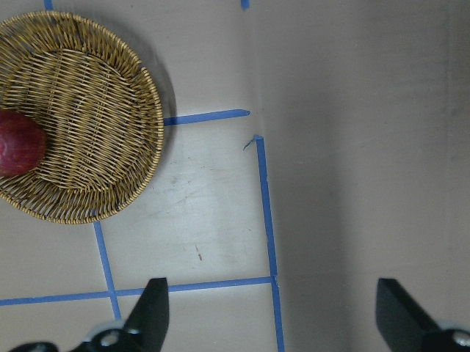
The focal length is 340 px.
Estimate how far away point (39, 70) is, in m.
0.419
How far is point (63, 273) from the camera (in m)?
0.493
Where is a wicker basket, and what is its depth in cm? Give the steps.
Position in the image: (70, 75)
Endpoints: (81, 17), (81, 223)
Size in pixels = 223 - 17 = 206 px
Physical size ≈ 24.1 cm
Distance from the camera = focal length × physical size / size in pixels = 340 × 24.1 / 206 = 39.8 cm
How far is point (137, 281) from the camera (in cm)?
49.2
